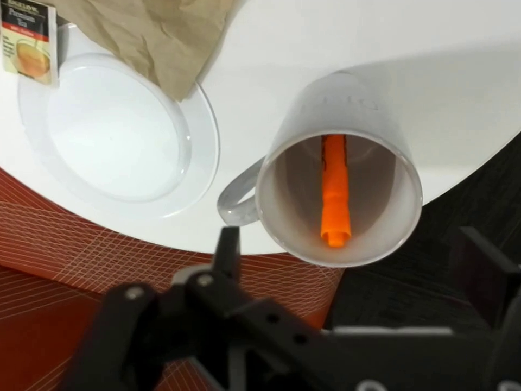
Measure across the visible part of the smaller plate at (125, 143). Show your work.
Physical size ~ 18.3 cm
Opposite edges: (19, 84), (212, 178)
Apparent size = sqrt((212 - 19)**2 + (178 - 84)**2) = 215 px
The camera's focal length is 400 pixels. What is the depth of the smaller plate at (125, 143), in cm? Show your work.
Distance = focal length * physical size / apparent size = 400 * 18.3 / 215 = 34.0 cm
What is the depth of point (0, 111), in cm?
36.5
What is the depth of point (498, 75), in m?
0.282
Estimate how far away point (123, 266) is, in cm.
82.2
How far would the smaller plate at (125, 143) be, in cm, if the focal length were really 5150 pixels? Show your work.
Distance = focal length * physical size / apparent size = 5150 * 18.3 / 215 = 438.3 cm
